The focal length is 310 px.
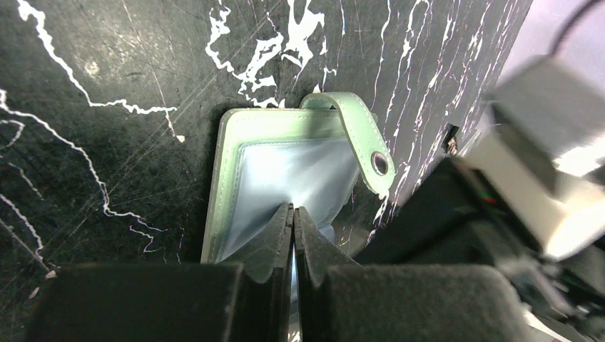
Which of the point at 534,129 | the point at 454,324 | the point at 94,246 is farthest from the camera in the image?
the point at 534,129

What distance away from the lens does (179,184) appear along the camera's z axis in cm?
9.7

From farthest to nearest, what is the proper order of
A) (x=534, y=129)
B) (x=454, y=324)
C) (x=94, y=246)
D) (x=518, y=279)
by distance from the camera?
(x=518, y=279) > (x=534, y=129) > (x=94, y=246) > (x=454, y=324)

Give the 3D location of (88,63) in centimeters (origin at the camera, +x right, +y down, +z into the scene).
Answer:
(-4.4, -2.3, 6.4)

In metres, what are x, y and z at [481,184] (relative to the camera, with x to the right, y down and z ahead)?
(0.088, 0.005, 0.146)

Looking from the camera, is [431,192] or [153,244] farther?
[431,192]

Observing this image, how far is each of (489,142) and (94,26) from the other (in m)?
0.159

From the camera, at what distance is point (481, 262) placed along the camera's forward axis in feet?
0.412

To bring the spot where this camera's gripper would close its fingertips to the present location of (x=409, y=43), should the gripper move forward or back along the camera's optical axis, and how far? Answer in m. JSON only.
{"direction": "forward", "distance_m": 0.032}

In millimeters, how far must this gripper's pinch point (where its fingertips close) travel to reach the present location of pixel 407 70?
121

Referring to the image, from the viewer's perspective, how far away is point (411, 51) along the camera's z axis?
188 mm

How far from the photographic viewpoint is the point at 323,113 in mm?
135

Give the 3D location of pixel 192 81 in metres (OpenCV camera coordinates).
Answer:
(-0.029, -0.025, 0.084)

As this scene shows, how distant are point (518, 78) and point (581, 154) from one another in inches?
1.31

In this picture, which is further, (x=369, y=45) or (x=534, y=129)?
(x=369, y=45)

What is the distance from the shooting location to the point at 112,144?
0.075 m

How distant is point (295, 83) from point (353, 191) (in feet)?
0.396

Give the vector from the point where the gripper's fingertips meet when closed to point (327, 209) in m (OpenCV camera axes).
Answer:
(0.021, 0.004, 0.042)

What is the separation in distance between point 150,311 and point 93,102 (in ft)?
0.186

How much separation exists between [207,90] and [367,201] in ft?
0.635

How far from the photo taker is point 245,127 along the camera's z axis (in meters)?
0.105

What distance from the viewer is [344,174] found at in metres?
0.189

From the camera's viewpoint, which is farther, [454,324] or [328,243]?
[328,243]

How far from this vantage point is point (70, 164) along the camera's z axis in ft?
0.230

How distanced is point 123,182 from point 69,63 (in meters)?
0.032

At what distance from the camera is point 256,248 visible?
0.091 meters

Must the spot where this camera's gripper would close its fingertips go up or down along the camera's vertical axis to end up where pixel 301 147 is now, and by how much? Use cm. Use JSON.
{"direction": "up", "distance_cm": 3.0}
